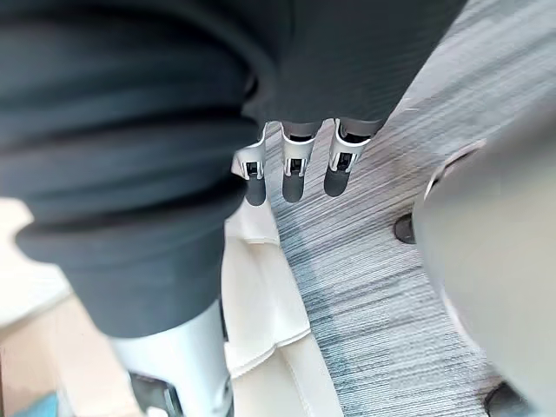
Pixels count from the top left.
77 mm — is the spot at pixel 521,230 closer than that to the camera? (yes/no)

no

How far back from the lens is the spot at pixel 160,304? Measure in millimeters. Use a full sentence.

The depth of the spot at pixel 160,304 is 65 mm.

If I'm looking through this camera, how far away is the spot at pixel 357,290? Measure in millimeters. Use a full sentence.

The camera sees the spot at pixel 357,290 at a depth of 585 mm.

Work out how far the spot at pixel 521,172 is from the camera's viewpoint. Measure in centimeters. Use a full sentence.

From the viewpoint of this photo, the spot at pixel 521,172 is 13.1 cm away.

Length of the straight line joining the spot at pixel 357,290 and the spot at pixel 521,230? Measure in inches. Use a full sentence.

The 3D distance between the spot at pixel 357,290 and the spot at pixel 521,230 comes to 19.1 in.

